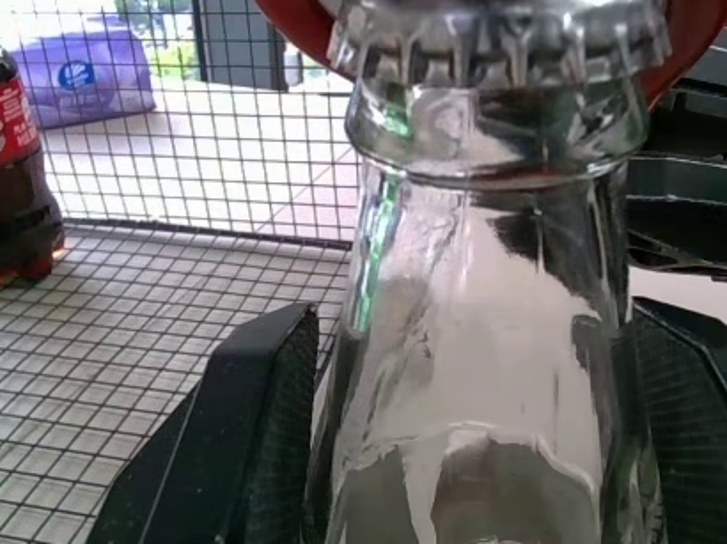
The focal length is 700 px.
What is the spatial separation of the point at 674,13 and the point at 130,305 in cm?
31.0

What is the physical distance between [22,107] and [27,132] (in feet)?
0.036

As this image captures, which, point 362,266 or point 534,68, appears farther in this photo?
point 362,266

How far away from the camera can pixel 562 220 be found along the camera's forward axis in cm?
7.4

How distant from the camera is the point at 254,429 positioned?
0.072 m

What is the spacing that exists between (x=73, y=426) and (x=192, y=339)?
2.50 inches

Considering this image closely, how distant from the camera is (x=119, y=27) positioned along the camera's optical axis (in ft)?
1.842

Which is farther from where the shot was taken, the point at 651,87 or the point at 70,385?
the point at 70,385

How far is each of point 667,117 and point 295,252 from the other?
0.925 feet

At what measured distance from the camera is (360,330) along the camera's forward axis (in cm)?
8.4

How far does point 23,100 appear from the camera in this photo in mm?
325

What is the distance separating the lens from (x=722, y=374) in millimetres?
75

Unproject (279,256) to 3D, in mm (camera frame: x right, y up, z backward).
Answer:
(-44, 8, -375)

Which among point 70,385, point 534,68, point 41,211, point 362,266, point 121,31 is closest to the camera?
point 534,68

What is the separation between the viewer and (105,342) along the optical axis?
0.313 meters

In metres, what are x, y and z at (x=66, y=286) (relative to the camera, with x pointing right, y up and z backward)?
(-0.145, -0.007, -0.355)

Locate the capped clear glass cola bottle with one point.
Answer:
(486, 435)

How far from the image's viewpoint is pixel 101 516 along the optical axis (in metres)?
0.065
